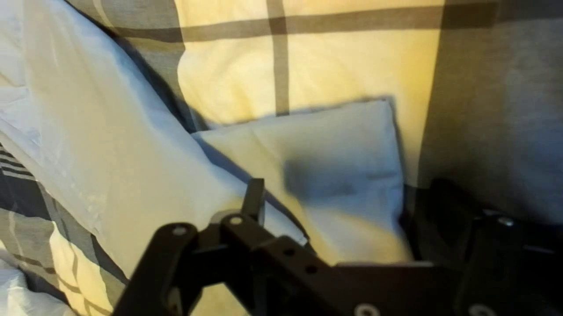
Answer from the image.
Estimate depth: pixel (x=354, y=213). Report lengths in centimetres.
16.8

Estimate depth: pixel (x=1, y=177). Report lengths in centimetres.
46.1

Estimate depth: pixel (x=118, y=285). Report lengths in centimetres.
33.4

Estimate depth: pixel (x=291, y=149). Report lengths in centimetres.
17.2

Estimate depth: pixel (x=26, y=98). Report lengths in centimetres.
34.0

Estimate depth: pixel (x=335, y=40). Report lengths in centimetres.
16.1

